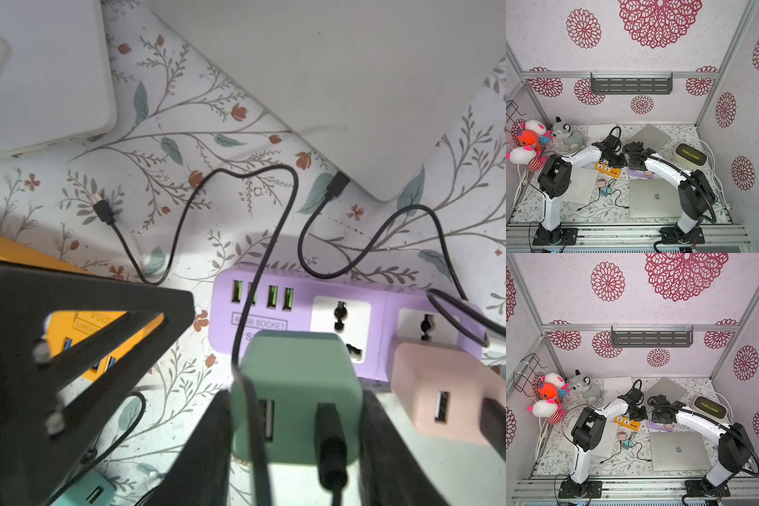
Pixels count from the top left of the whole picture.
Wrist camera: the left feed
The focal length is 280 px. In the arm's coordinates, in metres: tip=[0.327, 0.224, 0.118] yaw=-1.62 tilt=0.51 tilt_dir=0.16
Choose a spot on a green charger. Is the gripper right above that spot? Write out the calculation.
Green charger: pixel (296, 376)
Where the gripper would land: (296, 409)
Gap right in the image ≈ 0.001 m
Gap up in the image ≈ 0.014 m
Image right, in the arm's axes = (cos(yaw), sin(yaw)) = (cos(-1.62), sin(-1.62)) = (-0.049, -0.999)
Image up, in the arm's axes = (-sin(yaw), cos(yaw)) = (0.999, -0.049)
Move = gap right × image right + gap up × image up = 0.001 × (-0.049, -0.999) + 0.014 × (0.999, -0.049) = (0.014, -0.002) m
New position = tip + move = (0.327, 0.224) + (0.014, -0.002) = (0.341, 0.222) m
Distance to move = √(0.014² + (-0.002)²) = 0.014 m
Lined up (within 0.02 m)? 0.014 < 0.02, so yes
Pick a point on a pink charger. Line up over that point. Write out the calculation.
Pink charger: pixel (451, 385)
Where the gripper would land: (296, 409)
Gap right in the image ≈ 0.062 m
Gap up in the image ≈ -0.002 m
Image right, in the arm's axes = (cos(yaw), sin(yaw)) = (cos(-1.62), sin(-1.62)) = (-0.049, -0.999)
Image up, in the arm's axes = (-sin(yaw), cos(yaw)) = (0.999, -0.049)
Move = gap right × image right + gap up × image up = 0.062 × (-0.049, -0.999) + (-0.002) × (0.999, -0.049) = (-0.005, -0.062) m
New position = tip + move = (0.327, 0.224) + (-0.005, -0.062) = (0.322, 0.162) m
Distance to move = √((-0.005)² + (-0.062)²) = 0.062 m
Lined up before the move (within 0.02 m)? 0.062 ≥ 0.02, so no
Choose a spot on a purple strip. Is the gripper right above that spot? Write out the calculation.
Purple strip: pixel (383, 302)
Where the gripper would land: (296, 409)
Gap right in the image ≈ 0.042 m
Gap up in the image ≈ 0.024 m
Image right, in the arm's axes = (cos(yaw), sin(yaw)) = (cos(-1.62), sin(-1.62)) = (-0.049, -0.999)
Image up, in the arm's axes = (-sin(yaw), cos(yaw)) = (0.999, -0.049)
Move = gap right × image right + gap up × image up = 0.042 × (-0.049, -0.999) + 0.024 × (0.999, -0.049) = (0.022, -0.043) m
New position = tip + move = (0.327, 0.224) + (0.022, -0.043) = (0.349, 0.181) m
Distance to move = √(0.022² + (-0.043)²) = 0.048 m
Lined up (within 0.02 m)? 0.048 ≥ 0.02, so no
